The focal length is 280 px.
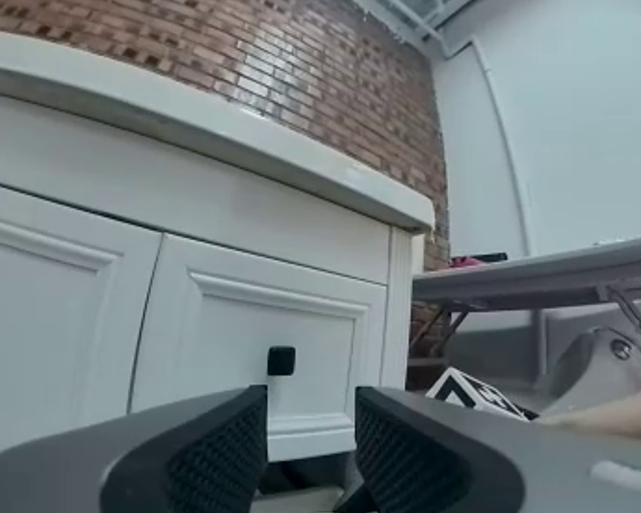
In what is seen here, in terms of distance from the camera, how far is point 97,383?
191 mm

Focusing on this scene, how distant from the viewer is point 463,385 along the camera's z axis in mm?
219

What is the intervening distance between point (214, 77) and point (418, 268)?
0.92 m

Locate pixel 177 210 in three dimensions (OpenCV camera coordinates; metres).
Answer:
(-0.142, -0.046, 0.258)

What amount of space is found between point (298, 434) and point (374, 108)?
135.4cm

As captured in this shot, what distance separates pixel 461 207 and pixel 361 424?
1.46 m

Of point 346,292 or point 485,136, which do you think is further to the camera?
point 485,136

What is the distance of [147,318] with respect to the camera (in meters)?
0.23

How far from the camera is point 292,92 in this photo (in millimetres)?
999

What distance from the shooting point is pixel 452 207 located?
139.4 centimetres

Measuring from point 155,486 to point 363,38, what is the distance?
1.85 meters

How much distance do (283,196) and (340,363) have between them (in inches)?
8.42

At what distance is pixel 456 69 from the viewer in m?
1.54

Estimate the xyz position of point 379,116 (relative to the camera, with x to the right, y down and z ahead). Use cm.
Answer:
(28.8, -67.3, 125.5)

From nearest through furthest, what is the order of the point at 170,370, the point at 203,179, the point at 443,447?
the point at 443,447 < the point at 170,370 < the point at 203,179

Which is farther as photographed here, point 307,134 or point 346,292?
point 307,134

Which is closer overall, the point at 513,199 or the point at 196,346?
the point at 196,346

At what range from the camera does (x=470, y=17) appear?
4.857ft

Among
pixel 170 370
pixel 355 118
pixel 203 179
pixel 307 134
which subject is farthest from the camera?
pixel 355 118

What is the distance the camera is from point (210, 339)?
0.25m

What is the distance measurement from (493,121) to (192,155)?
61.49 inches

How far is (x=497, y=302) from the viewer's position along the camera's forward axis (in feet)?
2.29

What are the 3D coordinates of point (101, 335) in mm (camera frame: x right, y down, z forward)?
(-192, 70, 201)
